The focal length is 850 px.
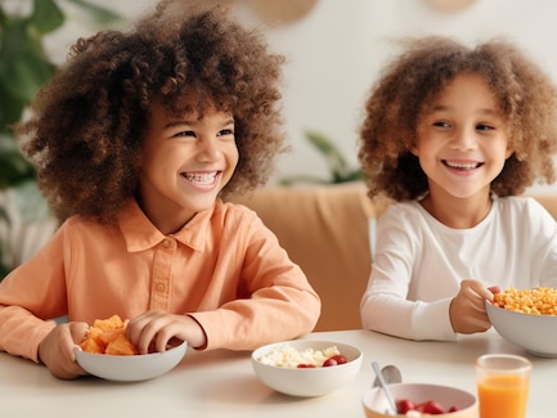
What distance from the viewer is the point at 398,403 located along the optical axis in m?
1.01

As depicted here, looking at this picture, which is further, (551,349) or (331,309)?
(331,309)

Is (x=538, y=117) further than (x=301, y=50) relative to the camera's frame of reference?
No

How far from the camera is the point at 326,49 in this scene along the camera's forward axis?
3528 millimetres

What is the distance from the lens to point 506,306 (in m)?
1.29

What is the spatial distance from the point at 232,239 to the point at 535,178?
70 centimetres

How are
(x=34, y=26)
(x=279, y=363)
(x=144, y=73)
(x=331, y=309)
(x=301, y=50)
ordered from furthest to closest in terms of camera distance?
1. (x=301, y=50)
2. (x=34, y=26)
3. (x=331, y=309)
4. (x=144, y=73)
5. (x=279, y=363)

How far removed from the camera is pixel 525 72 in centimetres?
168

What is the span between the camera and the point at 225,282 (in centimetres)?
153

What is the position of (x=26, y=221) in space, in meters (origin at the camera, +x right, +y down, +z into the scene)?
(-0.78, 0.04, 2.67)

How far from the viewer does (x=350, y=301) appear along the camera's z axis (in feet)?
6.96

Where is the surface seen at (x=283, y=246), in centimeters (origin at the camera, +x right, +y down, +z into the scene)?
(1, 9, 215)

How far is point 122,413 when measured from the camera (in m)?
1.11

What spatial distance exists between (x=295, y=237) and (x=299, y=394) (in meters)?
1.04

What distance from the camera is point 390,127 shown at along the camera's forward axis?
173 cm

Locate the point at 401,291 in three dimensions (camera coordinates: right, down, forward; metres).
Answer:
(0.23, 0.16, 1.60)

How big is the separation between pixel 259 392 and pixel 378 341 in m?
0.32

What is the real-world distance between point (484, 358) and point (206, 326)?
429 millimetres

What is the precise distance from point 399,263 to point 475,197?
0.21 meters

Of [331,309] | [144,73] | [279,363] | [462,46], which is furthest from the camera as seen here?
[331,309]

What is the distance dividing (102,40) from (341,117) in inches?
85.8

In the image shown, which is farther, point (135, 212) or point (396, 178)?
point (396, 178)

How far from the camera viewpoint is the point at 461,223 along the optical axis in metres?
1.71
